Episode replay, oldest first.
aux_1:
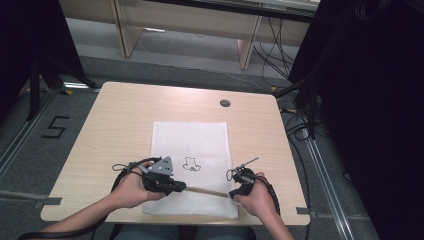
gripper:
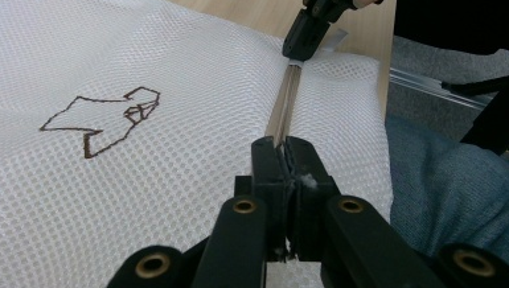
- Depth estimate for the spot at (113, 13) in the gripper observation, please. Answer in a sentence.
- From the lens, the spot at (113, 13) in the gripper observation is about 0.264 metres away.
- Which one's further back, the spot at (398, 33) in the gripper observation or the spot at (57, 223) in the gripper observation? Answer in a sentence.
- Between the spot at (398, 33) in the gripper observation and the spot at (57, 223) in the gripper observation, the greater distance from the camera belongs to the spot at (398, 33) in the gripper observation.
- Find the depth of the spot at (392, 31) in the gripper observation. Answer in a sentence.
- The camera sees the spot at (392, 31) in the gripper observation at a depth of 0.303 metres.
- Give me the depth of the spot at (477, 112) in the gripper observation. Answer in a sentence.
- The depth of the spot at (477, 112) in the gripper observation is 1.281 metres.
